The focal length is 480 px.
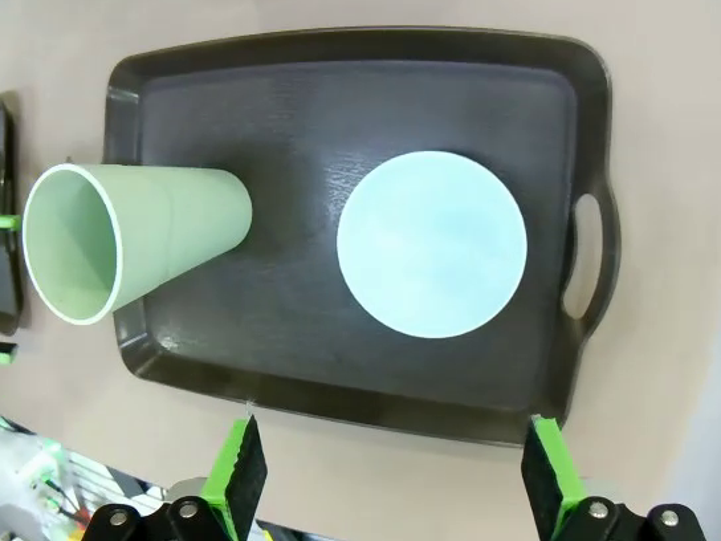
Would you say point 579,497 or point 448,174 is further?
point 448,174

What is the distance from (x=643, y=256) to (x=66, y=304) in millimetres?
376

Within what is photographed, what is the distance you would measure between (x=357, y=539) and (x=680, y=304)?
1.177 ft

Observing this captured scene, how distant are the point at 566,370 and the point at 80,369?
0.491m

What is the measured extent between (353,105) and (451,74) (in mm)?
72

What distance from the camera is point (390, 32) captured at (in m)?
0.289

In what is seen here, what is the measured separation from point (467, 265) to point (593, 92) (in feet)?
0.471

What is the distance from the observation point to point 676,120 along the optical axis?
27.2 centimetres

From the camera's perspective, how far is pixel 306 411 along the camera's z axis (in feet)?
1.201

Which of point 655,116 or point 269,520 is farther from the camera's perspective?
point 269,520

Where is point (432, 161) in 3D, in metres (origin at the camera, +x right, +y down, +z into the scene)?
(0.041, -0.063, 0.270)

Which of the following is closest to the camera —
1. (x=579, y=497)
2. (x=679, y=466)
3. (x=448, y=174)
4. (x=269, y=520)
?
(x=579, y=497)

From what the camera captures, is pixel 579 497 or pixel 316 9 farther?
pixel 316 9

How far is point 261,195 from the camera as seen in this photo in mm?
362

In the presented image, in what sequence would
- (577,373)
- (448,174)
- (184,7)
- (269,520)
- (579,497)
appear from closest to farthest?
(579,497)
(448,174)
(577,373)
(184,7)
(269,520)

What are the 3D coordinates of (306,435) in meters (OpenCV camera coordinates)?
(-0.048, 0.144, 0.405)

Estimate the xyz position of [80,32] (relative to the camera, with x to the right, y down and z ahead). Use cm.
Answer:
(-28.0, -23.9, 38.2)

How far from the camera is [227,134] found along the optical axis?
0.359 meters

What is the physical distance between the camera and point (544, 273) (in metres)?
0.320

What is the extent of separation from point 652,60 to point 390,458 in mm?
374

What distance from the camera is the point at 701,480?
1167mm

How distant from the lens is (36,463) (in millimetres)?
711

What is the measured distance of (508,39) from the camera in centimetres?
27.4
